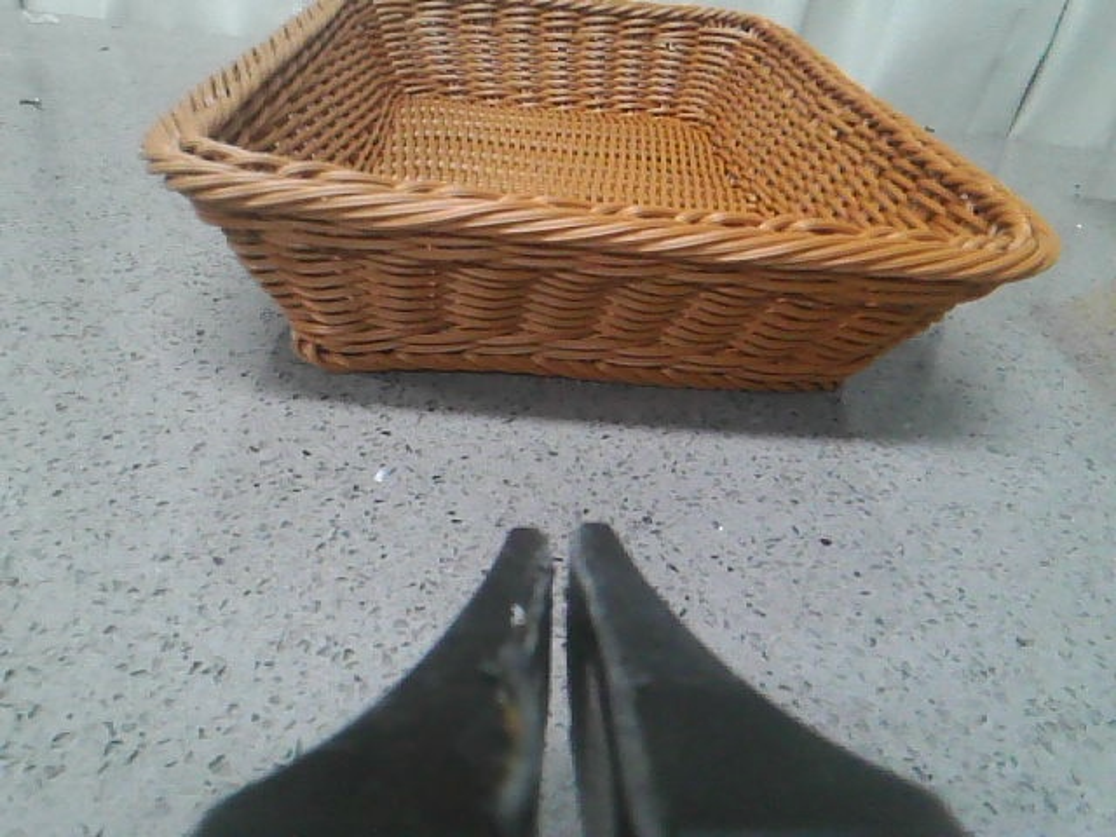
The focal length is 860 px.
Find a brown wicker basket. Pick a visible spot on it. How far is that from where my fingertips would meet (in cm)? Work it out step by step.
Where the fingertips would meet: pixel (556, 627), depth ≈ 11.6 cm
Brown wicker basket: pixel (595, 304), depth ≈ 23.5 cm
Forward = object depth − fingertip depth = 23.5 − 11.6 = 11.9 cm
Right of the fingertips ≈ 1.0 cm
Down from the fingertips ≈ -5.5 cm
Straight-line distance = √(forward² + right² + down²) = √(11.9² + 1.0² + (-5.5)²) = 13.1 cm
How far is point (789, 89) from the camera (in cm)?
41.3
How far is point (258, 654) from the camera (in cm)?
17.0
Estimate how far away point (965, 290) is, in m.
0.23
